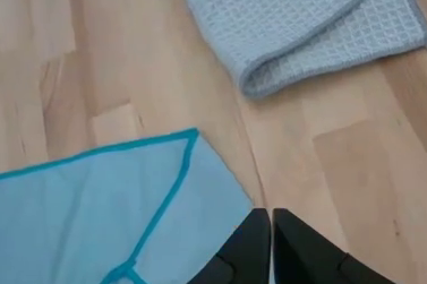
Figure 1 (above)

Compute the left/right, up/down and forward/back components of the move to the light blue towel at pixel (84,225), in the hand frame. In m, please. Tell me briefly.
The move is 0.141 m left, 0.106 m down and 0.173 m forward.

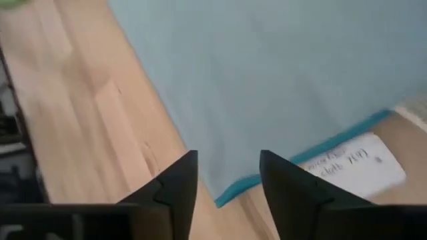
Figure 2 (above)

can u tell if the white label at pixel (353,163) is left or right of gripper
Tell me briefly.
Right for the white label at pixel (353,163).

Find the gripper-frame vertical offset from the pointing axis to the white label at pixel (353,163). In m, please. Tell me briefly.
Target offset 0.019 m down.

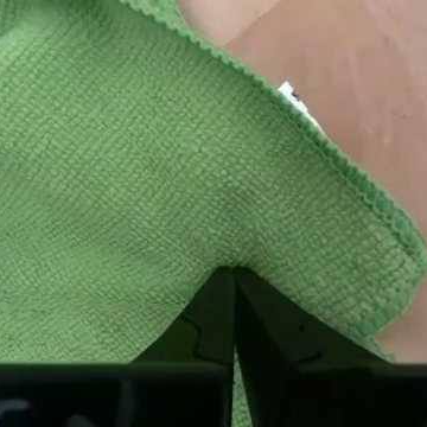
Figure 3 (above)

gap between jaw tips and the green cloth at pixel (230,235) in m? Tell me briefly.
The gap is 0.014 m.

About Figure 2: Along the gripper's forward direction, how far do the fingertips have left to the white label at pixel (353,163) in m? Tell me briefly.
0.025 m ahead.

